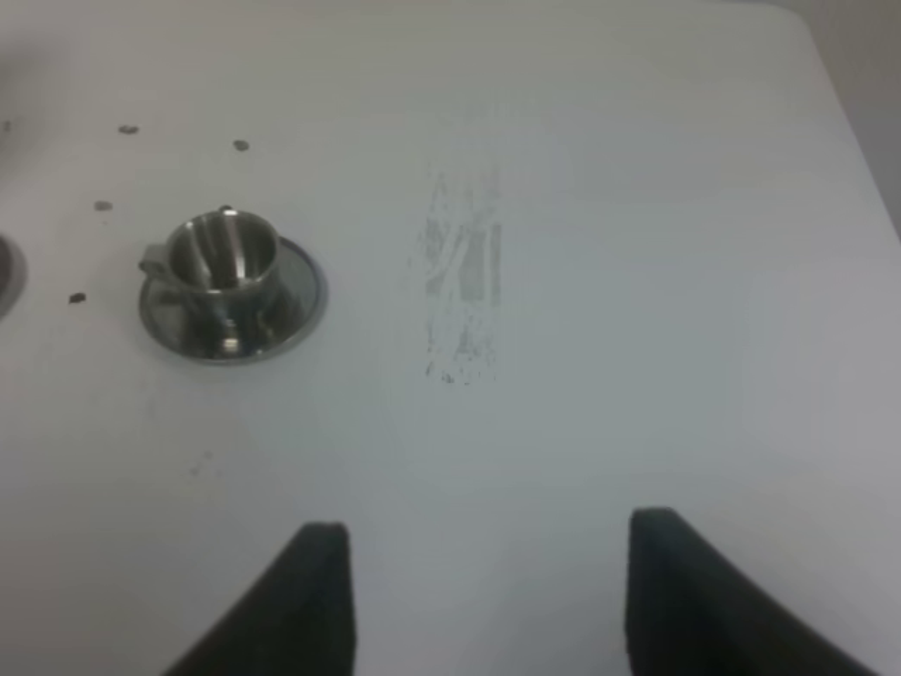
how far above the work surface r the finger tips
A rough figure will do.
To bring its tips level with the work surface, the hand must descend 0.26 metres.
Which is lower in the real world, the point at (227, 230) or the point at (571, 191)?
Of the point at (227, 230) and the point at (571, 191), the point at (571, 191) is lower.
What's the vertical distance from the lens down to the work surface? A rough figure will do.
The lens's height over the work surface is 0.37 metres.
